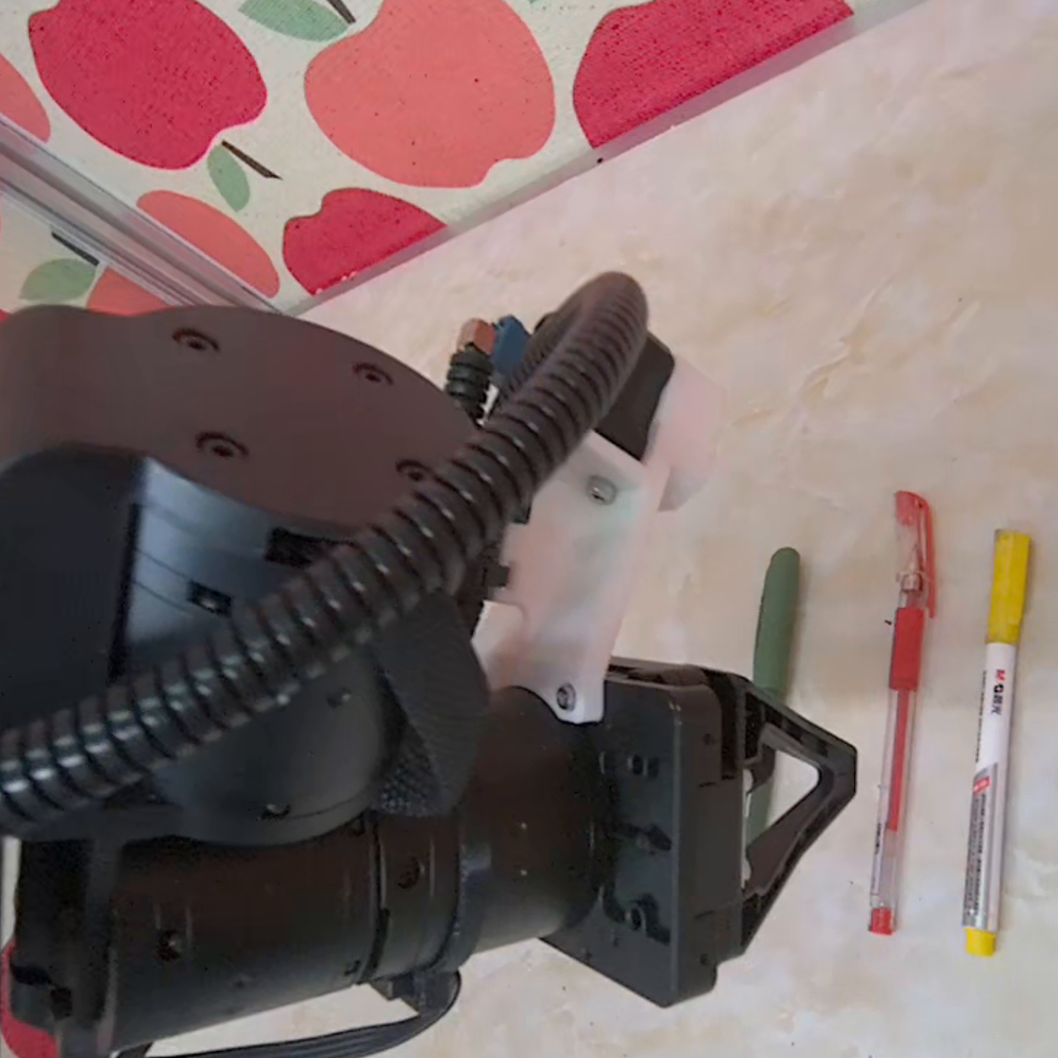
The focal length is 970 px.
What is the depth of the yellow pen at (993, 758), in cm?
31.6
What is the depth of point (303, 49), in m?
0.63
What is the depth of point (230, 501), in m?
0.12
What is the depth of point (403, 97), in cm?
64.7
